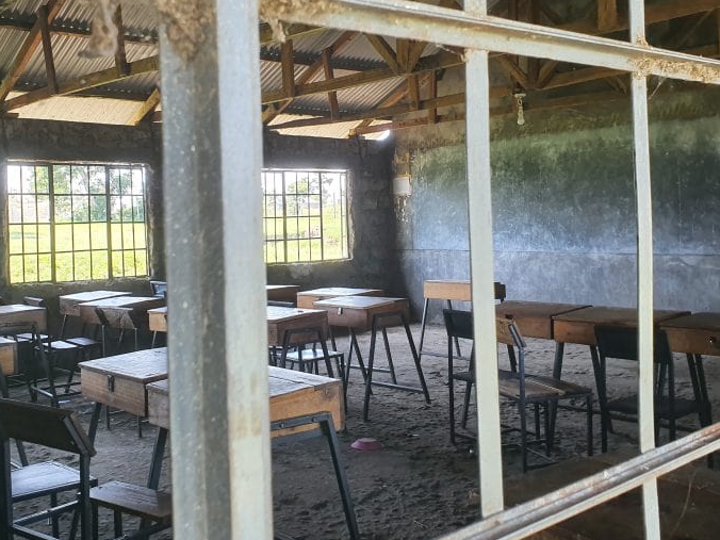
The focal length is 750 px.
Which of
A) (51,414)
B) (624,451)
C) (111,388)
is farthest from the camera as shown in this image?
(624,451)

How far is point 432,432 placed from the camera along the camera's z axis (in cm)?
586

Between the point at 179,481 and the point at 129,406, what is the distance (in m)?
2.93

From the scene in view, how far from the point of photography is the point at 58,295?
891 cm

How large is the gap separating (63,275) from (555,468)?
23.8 feet

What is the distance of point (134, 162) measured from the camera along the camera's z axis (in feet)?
31.1

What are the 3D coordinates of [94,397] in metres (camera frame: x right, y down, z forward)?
(-1.37, 0.66, 3.81)

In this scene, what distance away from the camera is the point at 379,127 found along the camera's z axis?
12.5m

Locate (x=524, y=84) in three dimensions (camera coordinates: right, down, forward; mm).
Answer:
(1987, -2252, 9075)

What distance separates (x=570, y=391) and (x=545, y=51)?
3993 mm

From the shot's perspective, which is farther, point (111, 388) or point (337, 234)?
point (337, 234)

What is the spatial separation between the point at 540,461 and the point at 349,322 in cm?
232

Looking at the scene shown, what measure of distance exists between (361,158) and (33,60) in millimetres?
5531

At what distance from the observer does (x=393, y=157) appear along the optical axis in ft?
41.9

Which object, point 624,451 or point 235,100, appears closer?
point 235,100

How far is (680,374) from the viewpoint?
8204mm

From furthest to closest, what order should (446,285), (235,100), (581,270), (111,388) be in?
(581,270)
(446,285)
(111,388)
(235,100)

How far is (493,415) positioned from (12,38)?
875 centimetres

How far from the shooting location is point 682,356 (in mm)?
9055

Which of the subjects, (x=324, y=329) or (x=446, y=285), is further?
(x=446, y=285)

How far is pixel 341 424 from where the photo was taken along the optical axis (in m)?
3.53

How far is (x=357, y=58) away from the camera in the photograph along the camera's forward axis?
11.0 m

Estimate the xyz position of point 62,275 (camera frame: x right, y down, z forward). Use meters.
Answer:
(-3.70, 0.07, 9.05)
